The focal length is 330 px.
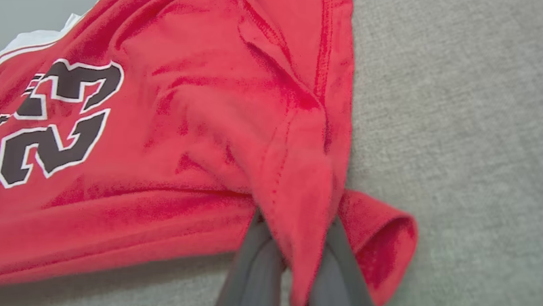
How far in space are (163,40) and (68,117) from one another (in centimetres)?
7.9

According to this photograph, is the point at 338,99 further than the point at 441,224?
Yes

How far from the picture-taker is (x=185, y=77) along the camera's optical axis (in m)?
0.178

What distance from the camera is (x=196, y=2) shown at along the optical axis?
0.235m

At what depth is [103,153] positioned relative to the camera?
18.4cm

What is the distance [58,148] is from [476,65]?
223mm

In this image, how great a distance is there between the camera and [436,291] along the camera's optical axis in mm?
89

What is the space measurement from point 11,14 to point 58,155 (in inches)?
28.53

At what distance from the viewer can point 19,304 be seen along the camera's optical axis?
15.6 cm

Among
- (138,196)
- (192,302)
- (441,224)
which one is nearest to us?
(441,224)

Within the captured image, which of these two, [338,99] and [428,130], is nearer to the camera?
[428,130]

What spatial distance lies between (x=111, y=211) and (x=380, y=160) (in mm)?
113

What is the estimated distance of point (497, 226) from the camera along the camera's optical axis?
0.294 ft

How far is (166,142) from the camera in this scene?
166mm

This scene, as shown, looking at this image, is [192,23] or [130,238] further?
[192,23]

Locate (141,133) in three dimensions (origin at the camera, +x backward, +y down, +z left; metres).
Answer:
(-0.180, -0.010, 0.068)

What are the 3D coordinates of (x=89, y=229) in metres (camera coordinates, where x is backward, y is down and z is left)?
(-0.147, 0.033, 0.077)

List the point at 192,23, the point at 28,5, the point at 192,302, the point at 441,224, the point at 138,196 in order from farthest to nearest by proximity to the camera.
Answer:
the point at 28,5 > the point at 192,23 > the point at 138,196 > the point at 192,302 > the point at 441,224

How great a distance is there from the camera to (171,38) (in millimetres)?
219

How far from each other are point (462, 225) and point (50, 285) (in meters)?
0.171

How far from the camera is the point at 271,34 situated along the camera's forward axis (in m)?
0.180

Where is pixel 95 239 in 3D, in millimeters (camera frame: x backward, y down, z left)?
(-143, 36, 73)

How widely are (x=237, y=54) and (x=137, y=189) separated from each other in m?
0.086
